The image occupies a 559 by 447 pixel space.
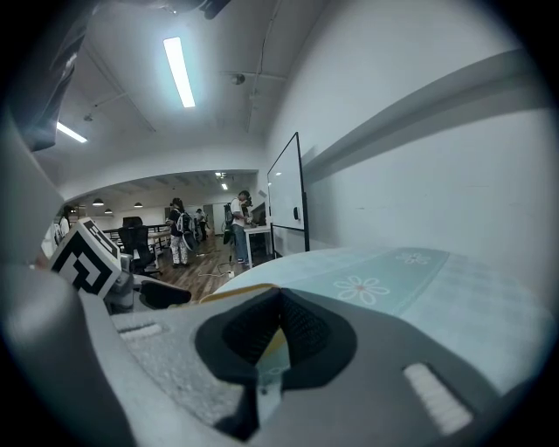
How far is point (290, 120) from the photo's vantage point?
155.8cm

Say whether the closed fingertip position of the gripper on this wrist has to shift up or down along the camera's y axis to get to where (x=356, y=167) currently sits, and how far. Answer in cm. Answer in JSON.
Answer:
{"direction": "up", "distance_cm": 48.4}

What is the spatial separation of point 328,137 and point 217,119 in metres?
3.10

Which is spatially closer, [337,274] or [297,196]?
[337,274]

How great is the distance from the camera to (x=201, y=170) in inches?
110.30

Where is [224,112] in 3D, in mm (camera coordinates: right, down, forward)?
(-1276, -2532, 2355)

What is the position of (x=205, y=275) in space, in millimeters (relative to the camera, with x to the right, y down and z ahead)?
(-1429, 1012, 2249)

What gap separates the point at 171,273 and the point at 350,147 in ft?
11.83

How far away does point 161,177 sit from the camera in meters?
2.87

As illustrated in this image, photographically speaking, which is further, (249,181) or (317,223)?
(249,181)

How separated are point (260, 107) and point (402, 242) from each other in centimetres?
309.0

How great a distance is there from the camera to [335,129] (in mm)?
831

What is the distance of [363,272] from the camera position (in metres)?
0.41

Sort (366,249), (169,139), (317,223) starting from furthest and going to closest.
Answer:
(169,139), (317,223), (366,249)

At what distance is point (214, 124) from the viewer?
2708 millimetres

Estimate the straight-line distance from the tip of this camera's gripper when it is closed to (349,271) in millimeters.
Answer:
447

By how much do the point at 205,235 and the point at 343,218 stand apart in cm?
500.6

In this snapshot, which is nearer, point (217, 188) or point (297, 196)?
point (297, 196)

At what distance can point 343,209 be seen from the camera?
42.92 inches

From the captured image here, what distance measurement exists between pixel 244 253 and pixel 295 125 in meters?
2.44

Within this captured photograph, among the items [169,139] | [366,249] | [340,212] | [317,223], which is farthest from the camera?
[169,139]

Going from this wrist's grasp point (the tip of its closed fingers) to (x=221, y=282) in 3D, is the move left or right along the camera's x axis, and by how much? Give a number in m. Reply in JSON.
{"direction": "left", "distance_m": 0.965}

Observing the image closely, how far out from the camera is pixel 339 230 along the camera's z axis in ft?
3.83

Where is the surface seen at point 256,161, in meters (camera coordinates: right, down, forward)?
(-0.592, -1.532, 3.109)

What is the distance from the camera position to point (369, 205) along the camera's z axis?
2.756ft

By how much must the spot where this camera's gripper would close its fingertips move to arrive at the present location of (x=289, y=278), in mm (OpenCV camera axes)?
(41, 148, 344)

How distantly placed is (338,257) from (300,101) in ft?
5.71
